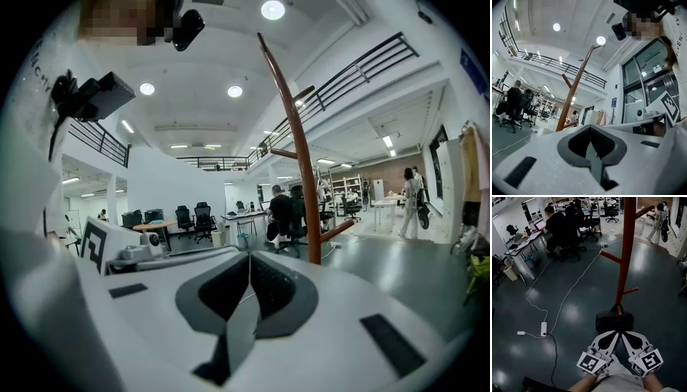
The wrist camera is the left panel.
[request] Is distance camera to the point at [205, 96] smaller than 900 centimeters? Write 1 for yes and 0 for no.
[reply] 1
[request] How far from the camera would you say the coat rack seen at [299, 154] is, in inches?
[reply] 10.8 inches
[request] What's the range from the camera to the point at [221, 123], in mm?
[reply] 5340 millimeters
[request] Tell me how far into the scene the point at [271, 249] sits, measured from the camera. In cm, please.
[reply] 230.7 centimeters
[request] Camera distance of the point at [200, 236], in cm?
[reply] 323.1 centimeters
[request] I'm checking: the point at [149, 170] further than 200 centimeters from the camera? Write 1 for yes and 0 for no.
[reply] 1
